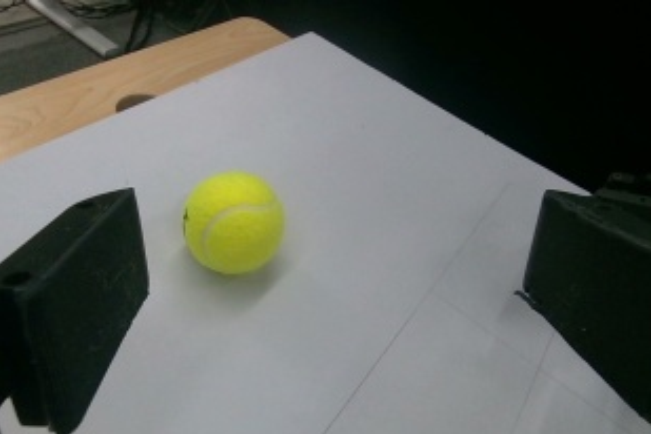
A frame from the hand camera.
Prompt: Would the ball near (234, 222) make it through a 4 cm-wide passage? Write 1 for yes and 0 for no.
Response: 0

